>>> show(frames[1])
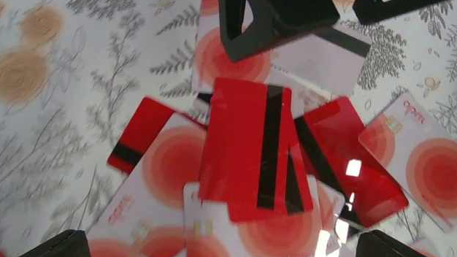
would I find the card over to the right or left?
right
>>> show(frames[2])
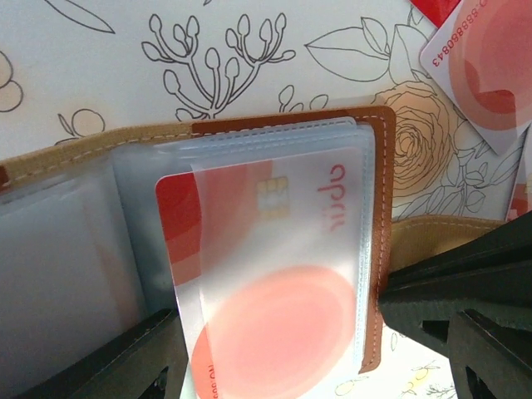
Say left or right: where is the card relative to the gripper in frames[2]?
right
